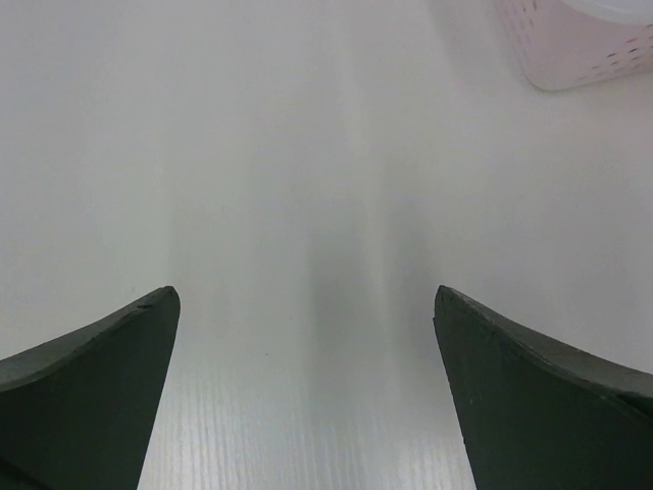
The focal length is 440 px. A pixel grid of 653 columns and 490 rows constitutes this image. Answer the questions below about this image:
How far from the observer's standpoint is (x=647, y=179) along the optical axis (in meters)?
0.250

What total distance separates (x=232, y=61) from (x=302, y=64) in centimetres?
4.9

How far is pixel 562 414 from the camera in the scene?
0.076 meters

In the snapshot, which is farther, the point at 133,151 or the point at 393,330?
the point at 133,151

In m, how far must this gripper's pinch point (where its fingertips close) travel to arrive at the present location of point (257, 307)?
0.106

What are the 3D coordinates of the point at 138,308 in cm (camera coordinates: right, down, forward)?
(-5.1, 1.7, 11.7)

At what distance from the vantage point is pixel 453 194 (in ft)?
0.844

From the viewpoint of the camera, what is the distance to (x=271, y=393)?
23.5cm

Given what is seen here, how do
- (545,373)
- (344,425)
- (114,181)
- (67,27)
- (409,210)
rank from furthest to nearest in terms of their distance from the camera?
1. (67,27)
2. (114,181)
3. (409,210)
4. (344,425)
5. (545,373)

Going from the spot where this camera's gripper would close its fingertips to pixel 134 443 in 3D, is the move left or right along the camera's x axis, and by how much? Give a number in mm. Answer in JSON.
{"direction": "left", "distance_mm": 42}

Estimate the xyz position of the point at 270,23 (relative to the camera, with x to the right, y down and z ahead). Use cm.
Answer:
(-3.9, -15.4, 30.5)

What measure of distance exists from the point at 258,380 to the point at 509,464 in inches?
6.39

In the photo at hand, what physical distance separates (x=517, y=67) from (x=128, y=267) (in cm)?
27.0

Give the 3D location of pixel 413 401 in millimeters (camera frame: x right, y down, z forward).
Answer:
(45, 80, 227)

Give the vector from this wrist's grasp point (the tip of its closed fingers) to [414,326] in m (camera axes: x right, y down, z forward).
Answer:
(0.054, 0.026, 0.089)

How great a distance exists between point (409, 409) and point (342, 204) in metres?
0.118

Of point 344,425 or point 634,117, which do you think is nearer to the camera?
point 344,425

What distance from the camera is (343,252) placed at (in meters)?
0.253

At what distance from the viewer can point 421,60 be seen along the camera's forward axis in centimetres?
28.5

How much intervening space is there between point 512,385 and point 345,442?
0.496 ft

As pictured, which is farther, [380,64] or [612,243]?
[380,64]

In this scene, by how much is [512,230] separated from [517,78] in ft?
0.326

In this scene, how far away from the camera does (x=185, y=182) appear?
276 mm

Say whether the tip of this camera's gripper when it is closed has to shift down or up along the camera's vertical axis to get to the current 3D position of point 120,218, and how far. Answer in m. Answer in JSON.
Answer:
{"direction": "up", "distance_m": 0.034}

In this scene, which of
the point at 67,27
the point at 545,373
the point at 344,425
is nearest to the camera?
the point at 545,373

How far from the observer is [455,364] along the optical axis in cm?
13.2

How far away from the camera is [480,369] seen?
4.44 inches
